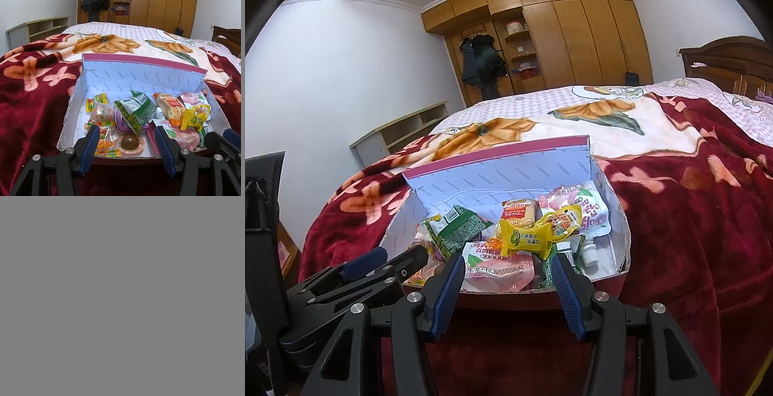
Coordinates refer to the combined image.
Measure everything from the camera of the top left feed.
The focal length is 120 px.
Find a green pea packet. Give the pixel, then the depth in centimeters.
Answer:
(135, 111), 17.1 centimeters

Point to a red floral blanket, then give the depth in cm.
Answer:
(23, 110), 18.4 cm

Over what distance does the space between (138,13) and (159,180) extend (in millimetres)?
2881

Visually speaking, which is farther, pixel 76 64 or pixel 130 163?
pixel 76 64

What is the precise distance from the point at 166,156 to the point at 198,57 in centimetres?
70.5

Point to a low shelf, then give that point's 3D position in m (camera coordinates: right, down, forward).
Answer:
(39, 27), at (-1.037, -0.876, 1.064)

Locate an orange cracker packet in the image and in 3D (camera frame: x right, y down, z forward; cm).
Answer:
(170, 105), at (8.6, 1.4, 19.3)

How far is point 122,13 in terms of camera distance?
240.3 cm

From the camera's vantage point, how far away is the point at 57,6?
1597mm

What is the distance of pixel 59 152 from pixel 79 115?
8.0cm

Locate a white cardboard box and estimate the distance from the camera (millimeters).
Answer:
[143, 78], 248 millimeters

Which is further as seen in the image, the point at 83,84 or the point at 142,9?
the point at 142,9

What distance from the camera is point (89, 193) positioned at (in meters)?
0.12

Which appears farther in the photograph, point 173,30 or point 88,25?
point 173,30

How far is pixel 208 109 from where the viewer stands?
183mm

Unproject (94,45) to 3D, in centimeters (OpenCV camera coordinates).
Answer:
(-12.8, -25.6, 53.6)

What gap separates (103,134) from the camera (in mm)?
168

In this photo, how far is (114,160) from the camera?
0.417 ft

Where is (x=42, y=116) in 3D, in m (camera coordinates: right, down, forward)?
(-0.139, 0.032, 0.177)

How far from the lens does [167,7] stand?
200.7 cm

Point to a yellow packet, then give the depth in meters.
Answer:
(195, 117), 0.154 meters

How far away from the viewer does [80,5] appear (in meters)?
2.42

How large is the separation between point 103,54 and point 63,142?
6.23 inches
